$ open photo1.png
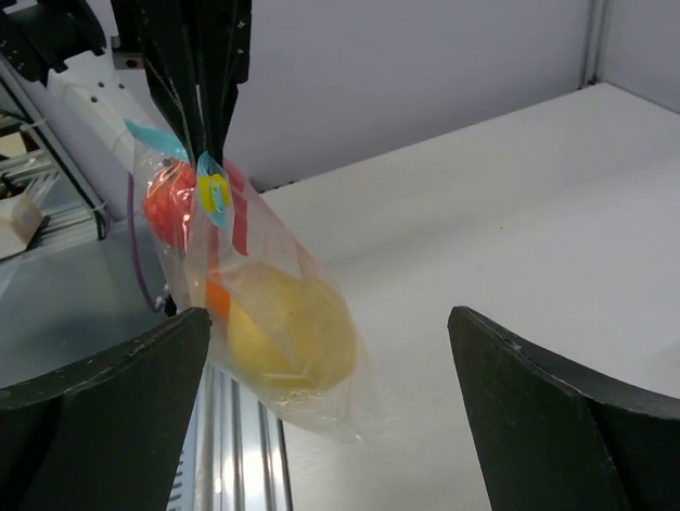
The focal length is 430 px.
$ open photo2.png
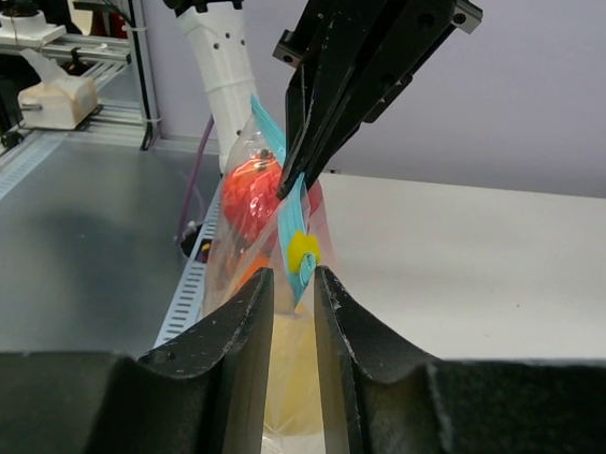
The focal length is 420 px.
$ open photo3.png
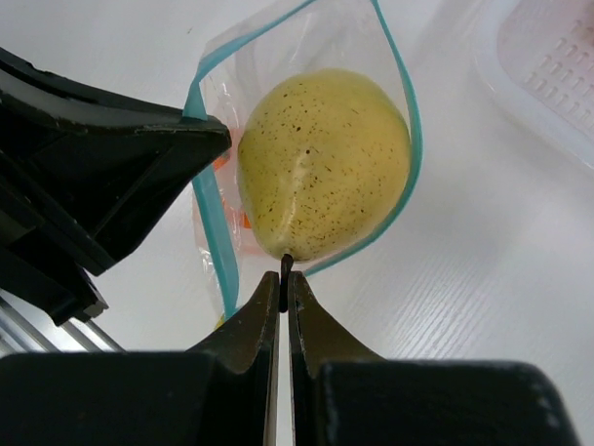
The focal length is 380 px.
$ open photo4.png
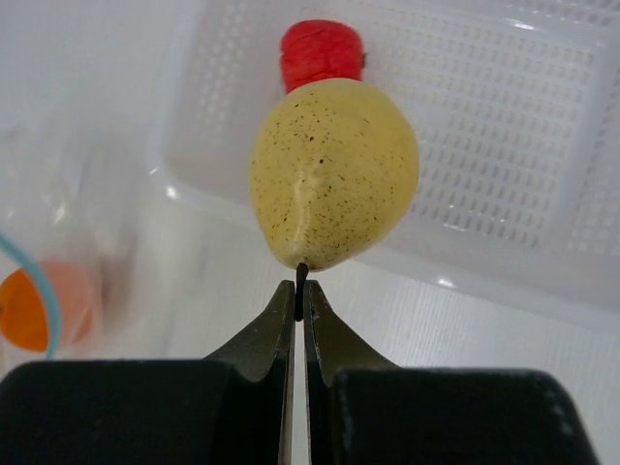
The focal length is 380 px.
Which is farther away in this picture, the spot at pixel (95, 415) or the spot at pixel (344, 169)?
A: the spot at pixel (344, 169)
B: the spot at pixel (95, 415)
A
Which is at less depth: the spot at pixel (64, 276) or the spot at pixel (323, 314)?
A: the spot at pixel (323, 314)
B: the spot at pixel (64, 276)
A
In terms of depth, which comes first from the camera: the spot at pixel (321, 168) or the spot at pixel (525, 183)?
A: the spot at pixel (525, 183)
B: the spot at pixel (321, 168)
B
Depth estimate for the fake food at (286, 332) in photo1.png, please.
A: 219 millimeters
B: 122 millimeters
A
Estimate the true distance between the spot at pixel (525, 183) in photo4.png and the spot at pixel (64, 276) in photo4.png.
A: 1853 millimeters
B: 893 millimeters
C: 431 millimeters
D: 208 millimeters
C
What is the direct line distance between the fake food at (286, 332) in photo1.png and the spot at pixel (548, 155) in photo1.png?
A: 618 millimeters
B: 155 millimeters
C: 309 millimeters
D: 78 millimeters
A
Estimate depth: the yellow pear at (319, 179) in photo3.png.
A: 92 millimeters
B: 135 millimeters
B
